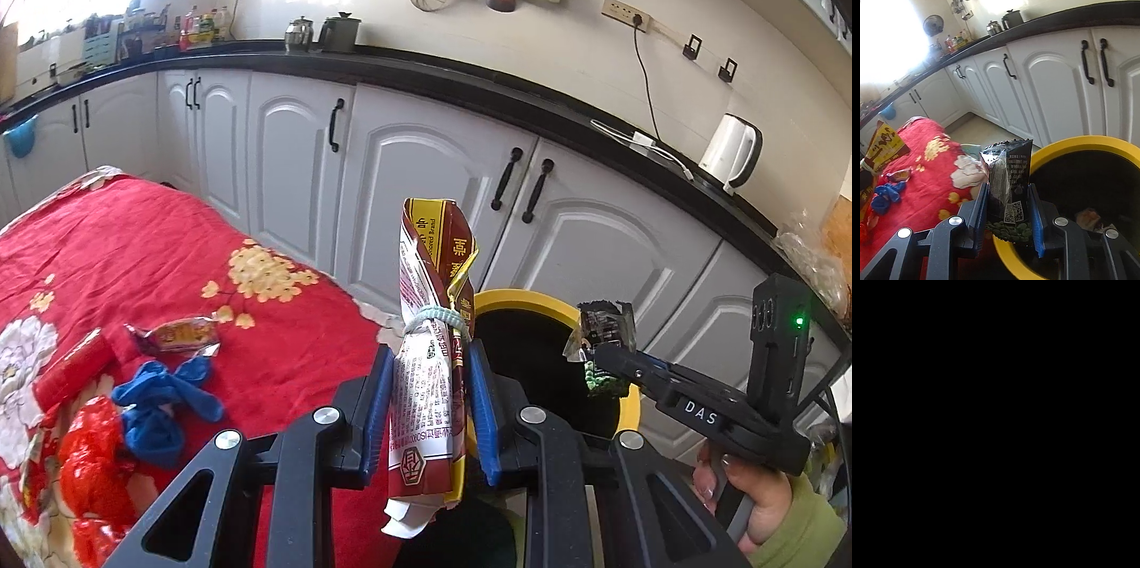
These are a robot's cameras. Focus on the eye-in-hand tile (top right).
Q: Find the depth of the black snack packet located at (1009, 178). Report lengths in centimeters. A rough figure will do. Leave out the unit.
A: 10
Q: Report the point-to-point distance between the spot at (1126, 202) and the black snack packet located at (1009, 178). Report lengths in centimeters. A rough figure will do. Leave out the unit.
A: 30
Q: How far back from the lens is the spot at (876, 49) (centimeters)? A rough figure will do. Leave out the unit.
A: 157
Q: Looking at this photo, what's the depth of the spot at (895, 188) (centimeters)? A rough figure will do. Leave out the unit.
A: 31
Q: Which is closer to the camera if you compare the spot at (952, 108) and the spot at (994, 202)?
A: spot at (994, 202)
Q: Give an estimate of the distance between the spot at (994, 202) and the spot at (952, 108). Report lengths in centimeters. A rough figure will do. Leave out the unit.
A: 183
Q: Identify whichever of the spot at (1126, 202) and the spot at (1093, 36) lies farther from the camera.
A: spot at (1093, 36)
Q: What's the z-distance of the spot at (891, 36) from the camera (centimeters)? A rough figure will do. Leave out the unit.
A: 160
